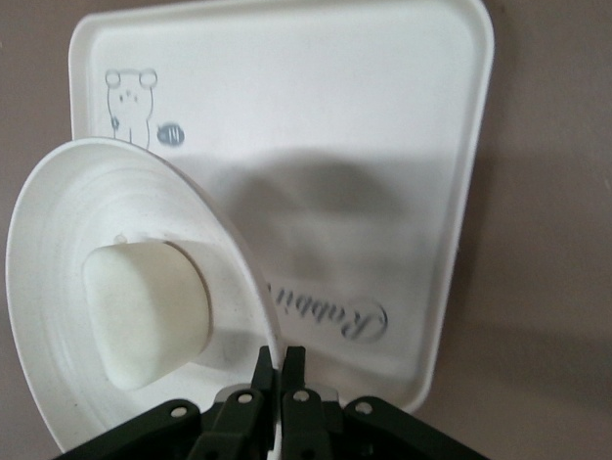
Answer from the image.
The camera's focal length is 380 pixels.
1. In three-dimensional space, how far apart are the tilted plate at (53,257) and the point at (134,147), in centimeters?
Around 11.5 centimetres.
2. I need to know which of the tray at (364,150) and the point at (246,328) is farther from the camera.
The tray at (364,150) lies farther out.
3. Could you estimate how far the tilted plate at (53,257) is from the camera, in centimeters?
Estimated at 22.1 centimetres.
